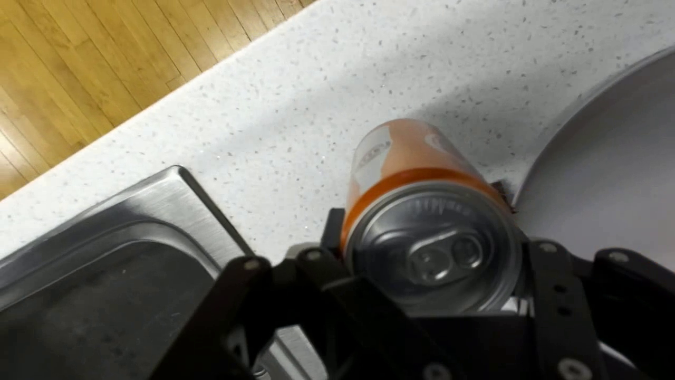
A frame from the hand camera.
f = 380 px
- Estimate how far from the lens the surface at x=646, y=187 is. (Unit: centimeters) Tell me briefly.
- 26.2 centimetres.
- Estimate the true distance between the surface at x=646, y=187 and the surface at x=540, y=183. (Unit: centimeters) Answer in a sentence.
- It's about 7.2 centimetres.
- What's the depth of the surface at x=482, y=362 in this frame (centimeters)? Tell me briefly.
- About 8.0 centimetres from the camera.
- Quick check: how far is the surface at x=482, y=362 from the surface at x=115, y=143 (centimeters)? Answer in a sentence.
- My estimate is 29.1 centimetres.
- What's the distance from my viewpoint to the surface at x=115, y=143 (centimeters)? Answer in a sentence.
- Its depth is about 28.4 centimetres.
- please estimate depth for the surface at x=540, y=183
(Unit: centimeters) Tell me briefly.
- Looks like 26.3 centimetres.
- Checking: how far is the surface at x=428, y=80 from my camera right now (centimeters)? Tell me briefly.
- Looks like 24.8 centimetres.
